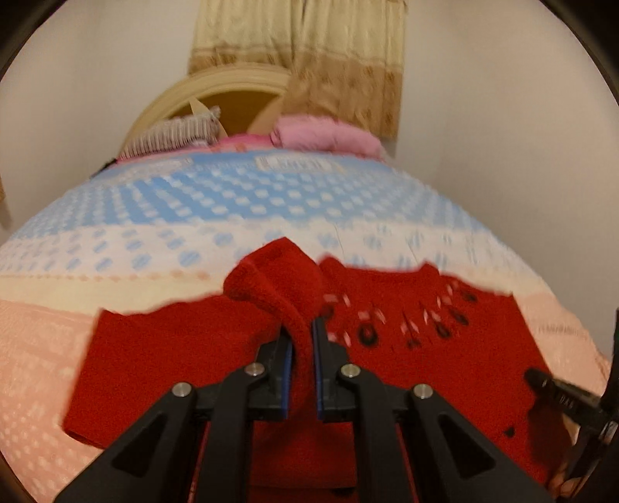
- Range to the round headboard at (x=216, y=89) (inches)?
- approximately 41.5 inches
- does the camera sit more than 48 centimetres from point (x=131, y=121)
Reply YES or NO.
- YES
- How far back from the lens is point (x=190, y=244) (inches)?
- approximately 11.3 inches
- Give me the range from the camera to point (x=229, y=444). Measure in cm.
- approximately 4.4 centimetres
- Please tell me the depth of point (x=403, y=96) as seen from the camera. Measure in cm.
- approximately 124.1 centimetres
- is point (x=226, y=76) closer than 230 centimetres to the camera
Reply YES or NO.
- YES
